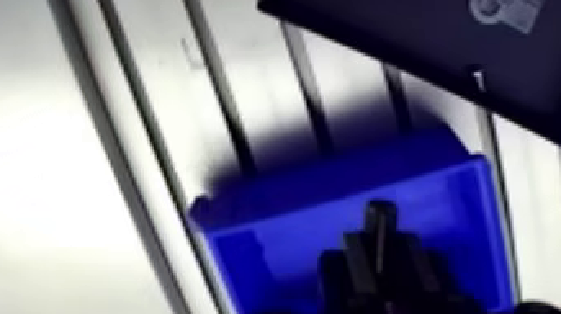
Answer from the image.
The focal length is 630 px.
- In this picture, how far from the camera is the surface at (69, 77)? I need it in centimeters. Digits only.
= 36.4
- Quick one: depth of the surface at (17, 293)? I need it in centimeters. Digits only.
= 41.7
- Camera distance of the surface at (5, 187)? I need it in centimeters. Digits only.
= 39.0
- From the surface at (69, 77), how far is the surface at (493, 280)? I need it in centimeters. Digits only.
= 27.7
